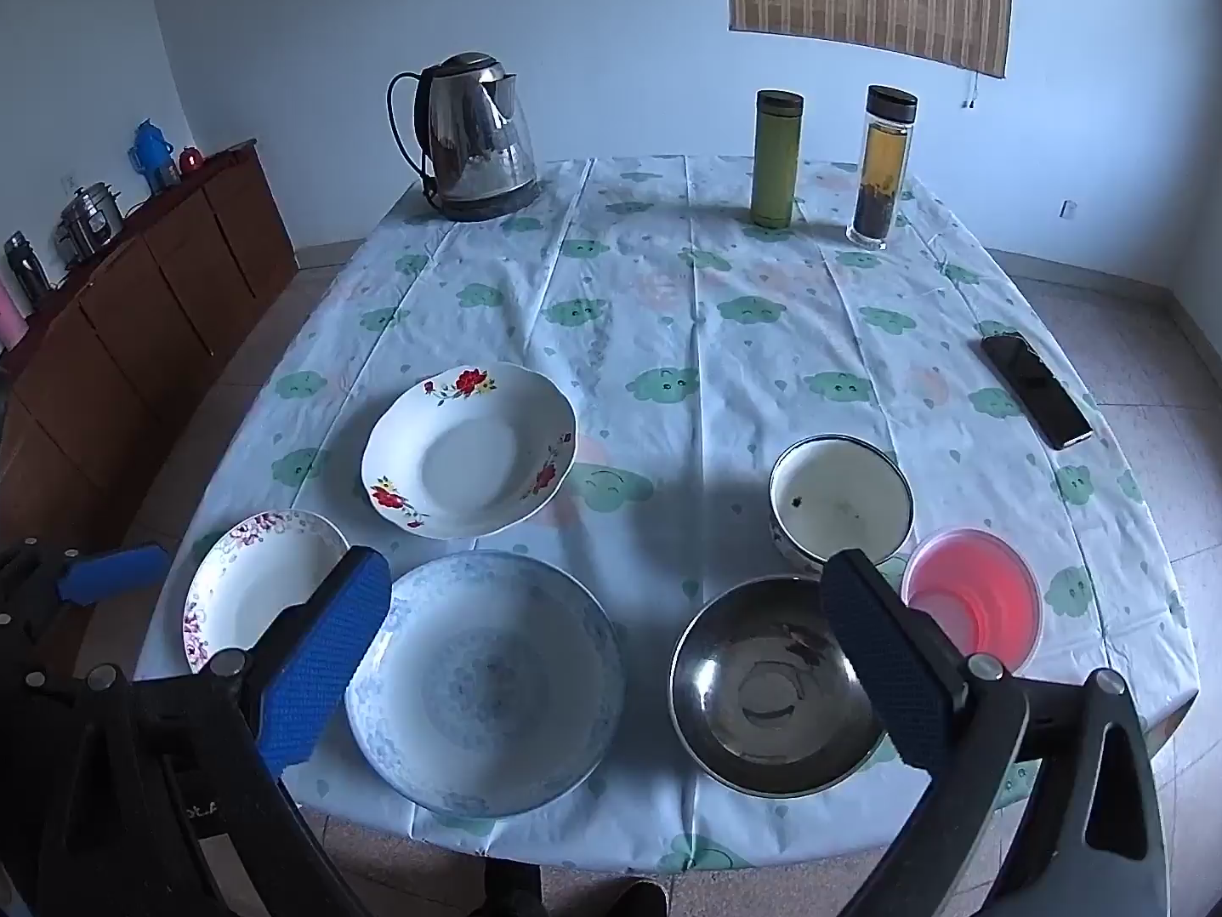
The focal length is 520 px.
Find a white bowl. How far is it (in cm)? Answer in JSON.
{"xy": [836, 492], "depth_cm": 37.4}
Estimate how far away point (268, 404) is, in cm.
49.9
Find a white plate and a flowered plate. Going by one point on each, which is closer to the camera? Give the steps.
White plate: pixel (472, 451), depth: about 43.6 cm
Flowered plate: pixel (486, 692), depth: about 29.2 cm
Compare the depths: 29.2 < 43.6
Closer to the camera: flowered plate
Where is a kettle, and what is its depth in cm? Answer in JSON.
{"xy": [468, 112], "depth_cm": 65.2}
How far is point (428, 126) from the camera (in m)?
0.713
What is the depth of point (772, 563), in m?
0.345
